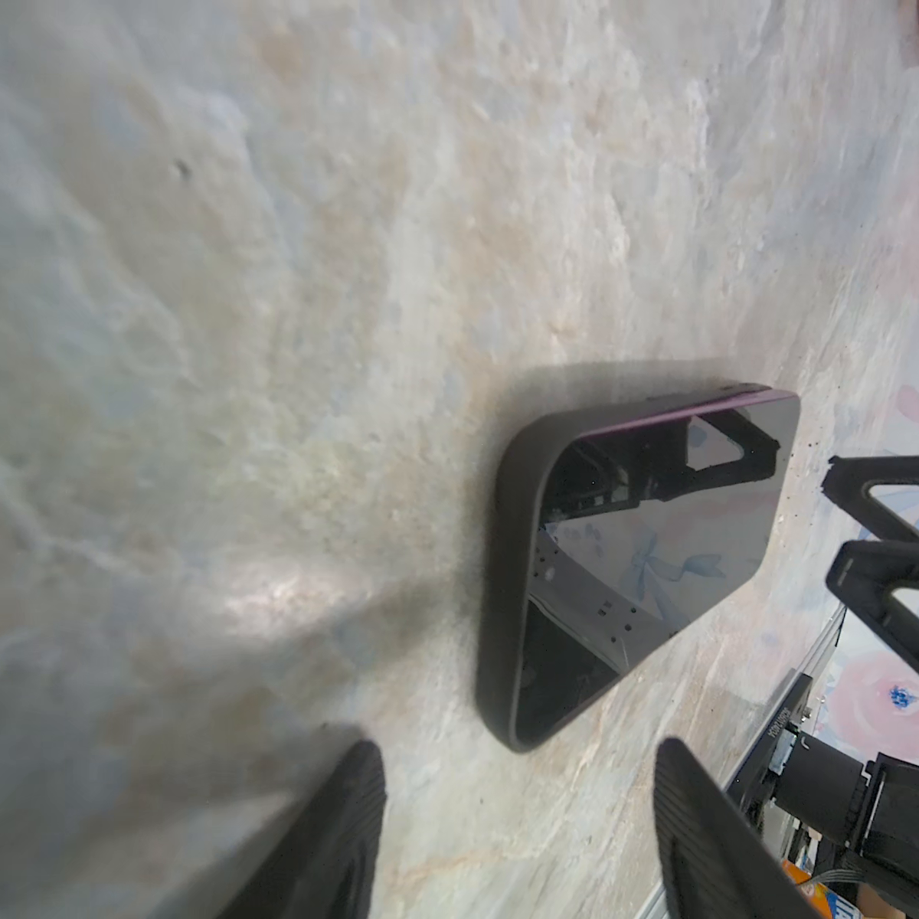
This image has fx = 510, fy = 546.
[request] How far would my fingertips travel in a straight line to get to the black phone case near [512, 557]?
[reply] 0.036 m
